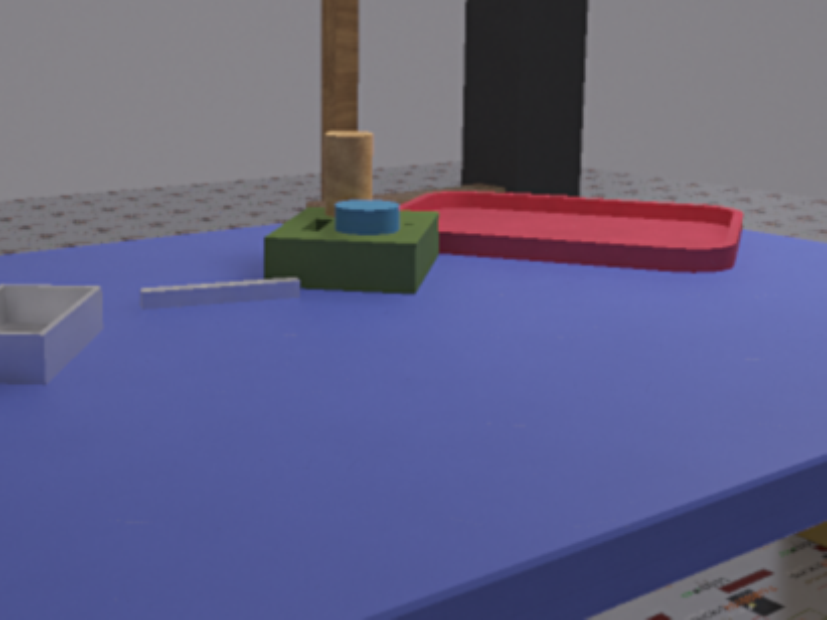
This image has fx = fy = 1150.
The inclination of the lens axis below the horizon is 14 degrees.
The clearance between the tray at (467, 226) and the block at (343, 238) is 0.9 cm.
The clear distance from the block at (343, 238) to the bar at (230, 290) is 1.5 cm.
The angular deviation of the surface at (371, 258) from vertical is 0 degrees.
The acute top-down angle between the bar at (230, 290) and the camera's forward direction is 66 degrees.
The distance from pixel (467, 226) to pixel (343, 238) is 25.2 cm.
